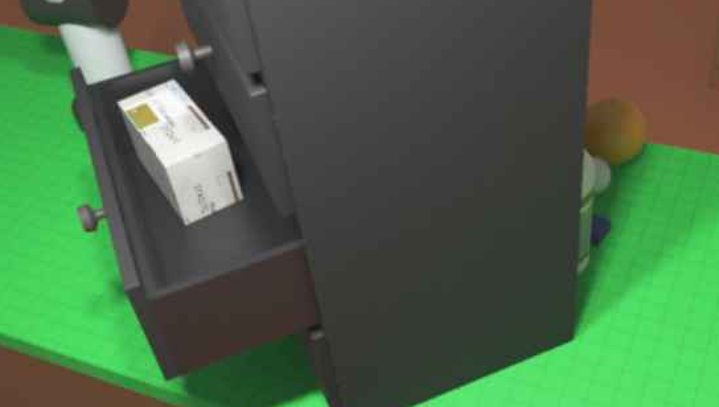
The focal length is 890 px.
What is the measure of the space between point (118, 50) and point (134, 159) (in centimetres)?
29.8

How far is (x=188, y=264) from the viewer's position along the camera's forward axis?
0.840 m

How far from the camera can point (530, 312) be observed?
0.837 metres

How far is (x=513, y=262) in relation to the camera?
2.569 feet

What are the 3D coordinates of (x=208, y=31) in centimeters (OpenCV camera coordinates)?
(-12.3, -14.0, 73.3)

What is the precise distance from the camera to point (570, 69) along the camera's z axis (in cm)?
66.9

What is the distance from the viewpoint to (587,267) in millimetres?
964

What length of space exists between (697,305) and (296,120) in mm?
518

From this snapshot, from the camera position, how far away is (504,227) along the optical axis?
0.751 m

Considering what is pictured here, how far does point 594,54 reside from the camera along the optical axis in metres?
2.816

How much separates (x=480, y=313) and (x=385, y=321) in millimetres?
98

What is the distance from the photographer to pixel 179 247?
85.9 cm

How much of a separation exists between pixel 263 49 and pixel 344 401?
1.231 ft

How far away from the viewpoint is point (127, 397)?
204.0cm

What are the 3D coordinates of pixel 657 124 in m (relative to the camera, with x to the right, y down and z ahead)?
(0.856, -0.226, 2.516)

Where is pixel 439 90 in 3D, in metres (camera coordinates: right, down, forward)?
(0.057, -0.081, 0.636)
